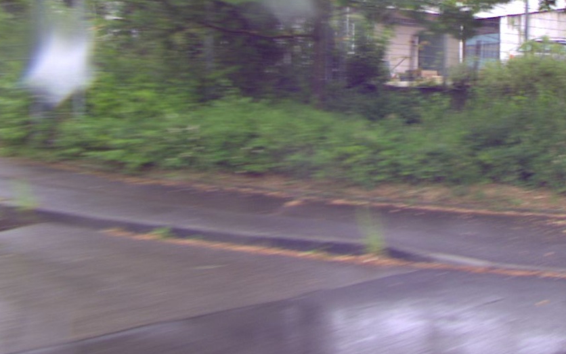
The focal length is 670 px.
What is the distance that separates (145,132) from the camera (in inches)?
353

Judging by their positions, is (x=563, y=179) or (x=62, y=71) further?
(x=62, y=71)

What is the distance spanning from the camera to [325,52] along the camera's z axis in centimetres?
1185

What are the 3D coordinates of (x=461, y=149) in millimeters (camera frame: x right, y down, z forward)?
(2293, -329, 8450)

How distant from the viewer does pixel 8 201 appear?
735cm

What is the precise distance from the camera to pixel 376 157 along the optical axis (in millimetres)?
8277

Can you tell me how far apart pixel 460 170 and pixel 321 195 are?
174 centimetres

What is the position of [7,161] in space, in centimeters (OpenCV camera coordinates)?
(-368, -23, 974)

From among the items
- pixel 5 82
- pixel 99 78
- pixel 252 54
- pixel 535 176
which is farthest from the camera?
pixel 252 54

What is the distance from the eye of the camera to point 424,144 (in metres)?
8.41

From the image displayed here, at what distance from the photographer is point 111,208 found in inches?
281

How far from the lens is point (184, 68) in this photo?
10.7m

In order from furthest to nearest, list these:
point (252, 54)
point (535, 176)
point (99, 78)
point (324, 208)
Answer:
1. point (252, 54)
2. point (99, 78)
3. point (535, 176)
4. point (324, 208)

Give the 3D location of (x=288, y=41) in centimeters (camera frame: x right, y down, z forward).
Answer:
(10, -235, 1213)

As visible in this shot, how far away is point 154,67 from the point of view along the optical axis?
10.6m

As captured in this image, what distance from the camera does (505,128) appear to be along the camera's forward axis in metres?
8.57

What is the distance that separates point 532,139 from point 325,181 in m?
2.80

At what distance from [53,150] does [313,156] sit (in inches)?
157

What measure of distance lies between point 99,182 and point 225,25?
3.64 m

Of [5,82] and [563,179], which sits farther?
[5,82]

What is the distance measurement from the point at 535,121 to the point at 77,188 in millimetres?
5770

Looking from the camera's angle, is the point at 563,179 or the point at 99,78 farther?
the point at 99,78

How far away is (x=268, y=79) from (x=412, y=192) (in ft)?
13.6
